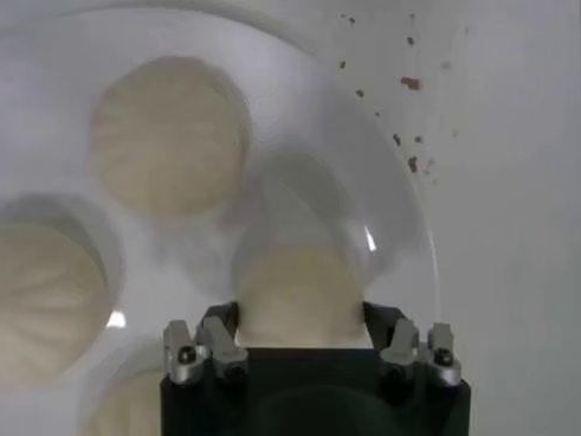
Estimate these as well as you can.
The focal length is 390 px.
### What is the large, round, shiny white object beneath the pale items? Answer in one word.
Plate

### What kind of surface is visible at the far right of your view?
A plain white surface

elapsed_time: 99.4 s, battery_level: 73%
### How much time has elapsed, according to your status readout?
The elapsed time is 99.4 seconds.

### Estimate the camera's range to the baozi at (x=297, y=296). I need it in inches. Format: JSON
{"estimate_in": 8.9}

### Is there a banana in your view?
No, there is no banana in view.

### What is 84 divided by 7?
It's 12

